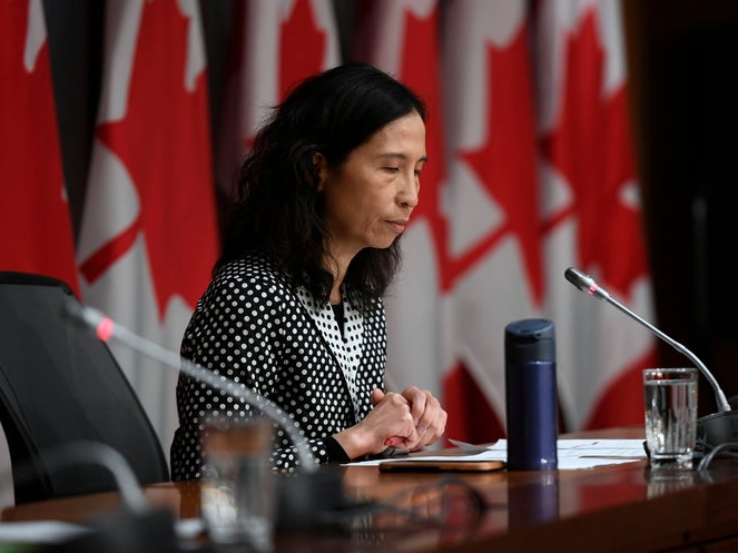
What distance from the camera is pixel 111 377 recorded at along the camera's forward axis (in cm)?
426

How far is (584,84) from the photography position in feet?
27.7

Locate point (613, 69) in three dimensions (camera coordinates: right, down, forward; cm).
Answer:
(86, -73, 851)

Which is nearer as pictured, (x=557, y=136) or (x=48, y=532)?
(x=48, y=532)

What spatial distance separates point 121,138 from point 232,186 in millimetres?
299

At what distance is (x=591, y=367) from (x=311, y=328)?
429cm

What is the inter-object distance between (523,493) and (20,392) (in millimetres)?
1242

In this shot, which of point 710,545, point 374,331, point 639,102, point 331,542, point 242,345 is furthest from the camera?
point 639,102

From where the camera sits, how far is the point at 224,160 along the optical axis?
270 inches

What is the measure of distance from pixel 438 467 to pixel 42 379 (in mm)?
791

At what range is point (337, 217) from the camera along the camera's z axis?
4754 millimetres

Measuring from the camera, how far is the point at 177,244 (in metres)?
6.24

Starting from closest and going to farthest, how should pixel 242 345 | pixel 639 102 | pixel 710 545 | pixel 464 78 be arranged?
pixel 710 545
pixel 242 345
pixel 464 78
pixel 639 102

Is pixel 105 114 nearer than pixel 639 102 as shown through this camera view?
Yes

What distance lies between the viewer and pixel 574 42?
27.6ft

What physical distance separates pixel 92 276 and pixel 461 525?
3.76 metres

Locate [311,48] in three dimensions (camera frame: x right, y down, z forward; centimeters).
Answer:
(-17, -65, 694)

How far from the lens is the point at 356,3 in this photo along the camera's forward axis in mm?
7871

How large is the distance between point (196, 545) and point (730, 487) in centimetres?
111

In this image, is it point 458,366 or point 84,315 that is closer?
point 84,315

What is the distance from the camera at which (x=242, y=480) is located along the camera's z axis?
2.14m

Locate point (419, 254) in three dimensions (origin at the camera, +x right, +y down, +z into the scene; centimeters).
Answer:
(15, -7, 741)

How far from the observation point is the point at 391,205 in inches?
185
